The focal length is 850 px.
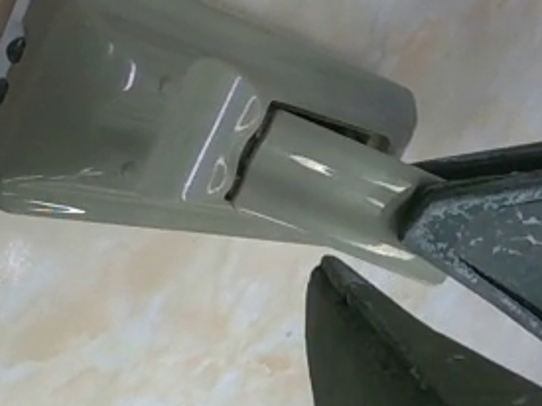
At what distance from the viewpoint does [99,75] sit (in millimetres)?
146

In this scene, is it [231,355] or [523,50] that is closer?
[231,355]

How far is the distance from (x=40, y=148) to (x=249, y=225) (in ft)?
0.214

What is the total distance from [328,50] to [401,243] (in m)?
0.059

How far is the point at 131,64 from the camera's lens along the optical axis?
15.0cm

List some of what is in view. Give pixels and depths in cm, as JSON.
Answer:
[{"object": "remote", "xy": [142, 105], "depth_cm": 15.6}]

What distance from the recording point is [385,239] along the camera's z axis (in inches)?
7.77

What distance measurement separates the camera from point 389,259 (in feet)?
0.659

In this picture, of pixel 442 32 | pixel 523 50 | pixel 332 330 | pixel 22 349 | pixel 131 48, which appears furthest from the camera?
pixel 523 50

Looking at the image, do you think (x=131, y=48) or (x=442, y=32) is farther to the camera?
(x=442, y=32)

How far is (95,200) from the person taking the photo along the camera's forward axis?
0.159m

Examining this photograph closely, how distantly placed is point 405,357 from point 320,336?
0.119ft

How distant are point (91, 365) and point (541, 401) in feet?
0.483

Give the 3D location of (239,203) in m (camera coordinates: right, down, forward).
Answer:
(-0.007, 0.000, 0.186)

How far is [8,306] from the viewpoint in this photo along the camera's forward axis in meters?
0.184

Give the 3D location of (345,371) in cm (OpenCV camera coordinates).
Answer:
(1.0, 2.3, 12.0)

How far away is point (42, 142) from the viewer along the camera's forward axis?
0.476 feet

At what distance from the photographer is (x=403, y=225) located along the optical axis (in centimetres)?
19.6
